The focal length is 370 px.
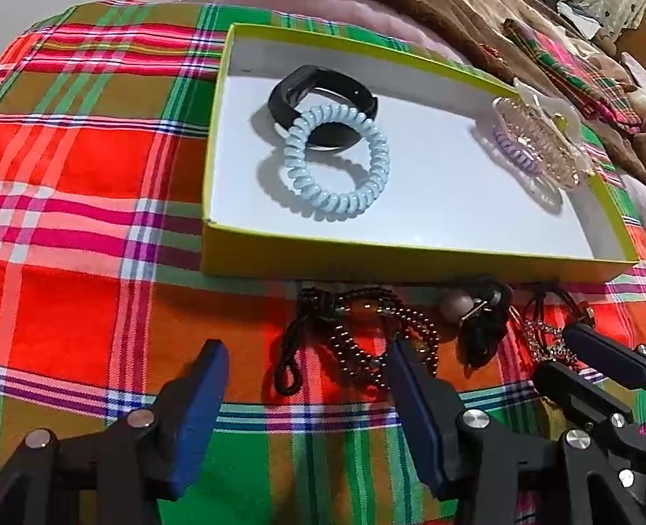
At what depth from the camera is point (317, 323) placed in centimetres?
13.7

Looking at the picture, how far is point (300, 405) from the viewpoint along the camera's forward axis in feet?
0.411

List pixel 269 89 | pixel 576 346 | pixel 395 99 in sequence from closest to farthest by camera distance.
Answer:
pixel 576 346, pixel 269 89, pixel 395 99

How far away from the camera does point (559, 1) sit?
1.515 m

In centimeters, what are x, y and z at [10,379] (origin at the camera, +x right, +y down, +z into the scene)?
(-11.3, 4.4, 9.2)

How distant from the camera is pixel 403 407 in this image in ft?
0.324

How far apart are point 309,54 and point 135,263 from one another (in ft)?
0.537

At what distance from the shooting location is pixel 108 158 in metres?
0.148

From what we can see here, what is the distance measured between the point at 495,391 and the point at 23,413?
0.639 feet

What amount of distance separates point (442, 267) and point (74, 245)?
0.150 metres

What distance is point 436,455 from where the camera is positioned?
0.234 feet

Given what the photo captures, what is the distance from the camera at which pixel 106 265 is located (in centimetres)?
12.4

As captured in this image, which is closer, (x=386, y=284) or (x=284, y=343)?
(x=284, y=343)

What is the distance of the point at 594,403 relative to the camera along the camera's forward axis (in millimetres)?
117

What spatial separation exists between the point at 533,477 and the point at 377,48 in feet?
0.774

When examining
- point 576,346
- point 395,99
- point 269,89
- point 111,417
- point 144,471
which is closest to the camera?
point 144,471

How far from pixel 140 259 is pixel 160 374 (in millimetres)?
46

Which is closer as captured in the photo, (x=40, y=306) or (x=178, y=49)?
(x=40, y=306)

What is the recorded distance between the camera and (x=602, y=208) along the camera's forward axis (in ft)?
0.732

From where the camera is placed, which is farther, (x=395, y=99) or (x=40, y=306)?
(x=395, y=99)

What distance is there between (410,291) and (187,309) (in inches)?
3.75

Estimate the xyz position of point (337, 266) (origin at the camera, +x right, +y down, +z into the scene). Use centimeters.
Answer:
(0.5, 0.1, 13.6)

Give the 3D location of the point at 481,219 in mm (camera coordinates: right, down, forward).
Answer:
(91, -24, 196)
